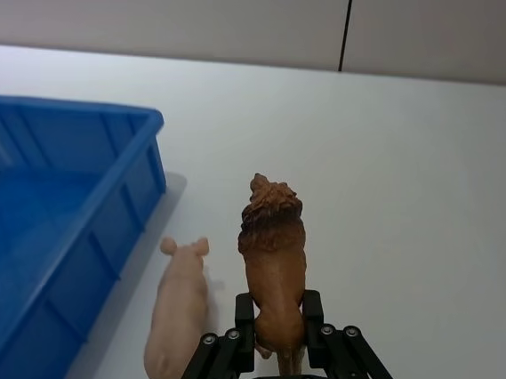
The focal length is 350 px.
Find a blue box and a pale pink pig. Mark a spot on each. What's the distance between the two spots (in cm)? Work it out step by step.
Blue box: pixel (75, 175), depth ≈ 32.6 cm
Pale pink pig: pixel (181, 309), depth ≈ 18.7 cm
Offset in the image plane ≈ 16.0 cm
Depth offset = 32.6 - 18.7 = 13.9 cm
Total distance = sqrt(offset in the image plane^2 + depth offset^2) = sqrt(16.0^2 + 13.9^2) = 21.2 cm
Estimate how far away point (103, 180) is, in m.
0.22
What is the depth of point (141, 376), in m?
0.21
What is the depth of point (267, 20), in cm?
46.3
